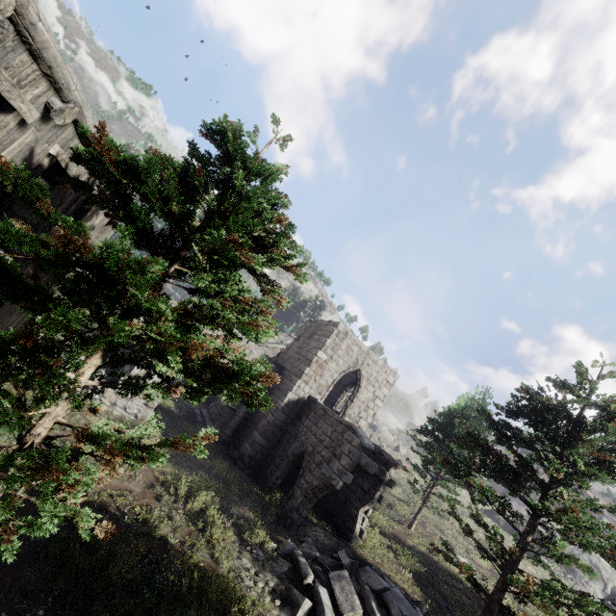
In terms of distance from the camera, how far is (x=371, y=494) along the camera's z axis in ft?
48.0

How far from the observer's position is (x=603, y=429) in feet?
30.8

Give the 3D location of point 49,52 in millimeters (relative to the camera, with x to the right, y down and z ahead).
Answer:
(-3474, -3435, 4141)

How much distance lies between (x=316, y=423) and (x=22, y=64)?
15.5m

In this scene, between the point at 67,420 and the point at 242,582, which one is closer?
the point at 242,582

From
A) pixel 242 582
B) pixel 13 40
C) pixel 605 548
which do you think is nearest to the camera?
pixel 13 40

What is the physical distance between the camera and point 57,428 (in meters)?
11.4

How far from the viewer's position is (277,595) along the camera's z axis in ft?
29.3

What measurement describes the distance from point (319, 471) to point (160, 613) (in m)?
7.89

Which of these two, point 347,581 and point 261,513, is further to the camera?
point 261,513

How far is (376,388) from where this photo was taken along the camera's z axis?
2006cm

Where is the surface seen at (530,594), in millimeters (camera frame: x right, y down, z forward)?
(6070, 7801, 8391)

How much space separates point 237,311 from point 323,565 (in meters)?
10.0

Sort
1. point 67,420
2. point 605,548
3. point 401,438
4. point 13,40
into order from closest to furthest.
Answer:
1. point 13,40
2. point 605,548
3. point 67,420
4. point 401,438

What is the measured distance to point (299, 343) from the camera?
21.3 m

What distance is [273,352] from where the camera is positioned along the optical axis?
95.1 feet

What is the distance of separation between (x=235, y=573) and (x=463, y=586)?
48.5ft

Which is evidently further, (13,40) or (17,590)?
(17,590)

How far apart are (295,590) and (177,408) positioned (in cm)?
1381

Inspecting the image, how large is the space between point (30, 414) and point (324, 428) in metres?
12.3

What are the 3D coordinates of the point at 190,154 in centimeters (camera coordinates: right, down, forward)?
(-244, -318, 638)

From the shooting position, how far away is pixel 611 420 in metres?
9.68

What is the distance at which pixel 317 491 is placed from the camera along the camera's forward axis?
42.0ft
